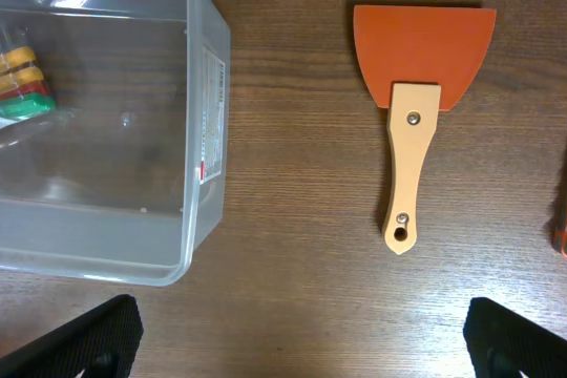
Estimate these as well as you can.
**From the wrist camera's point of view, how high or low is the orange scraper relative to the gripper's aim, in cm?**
6.4 centimeters up

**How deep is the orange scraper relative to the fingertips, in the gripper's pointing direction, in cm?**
19.4 centimeters

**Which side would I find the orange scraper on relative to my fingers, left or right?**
right

